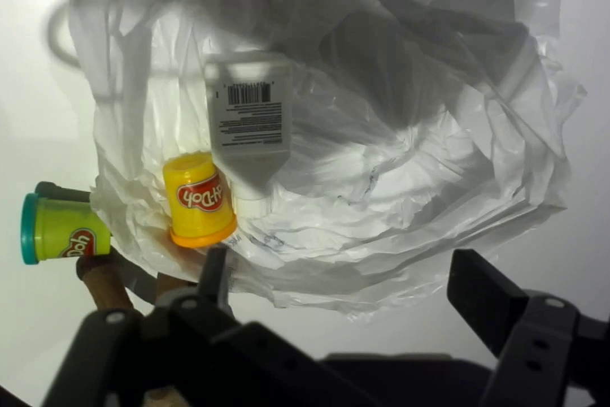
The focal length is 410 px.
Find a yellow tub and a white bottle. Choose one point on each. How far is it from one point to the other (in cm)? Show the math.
Yellow tub: at (198, 198), depth ≈ 28.8 cm
White bottle: at (248, 125), depth ≈ 27.2 cm
Offset in the image plane ≈ 6.0 cm
Depth offset = 28.8 − 27.2 = 1.6 cm
Straight-line distance = √(offset in the image plane² + depth offset²) = √(6.0² + 1.6²) = 6.2 cm
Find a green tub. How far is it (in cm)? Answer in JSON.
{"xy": [60, 226], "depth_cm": 28.0}
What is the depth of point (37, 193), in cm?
30.8
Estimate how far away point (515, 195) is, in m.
0.299
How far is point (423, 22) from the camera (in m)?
0.281
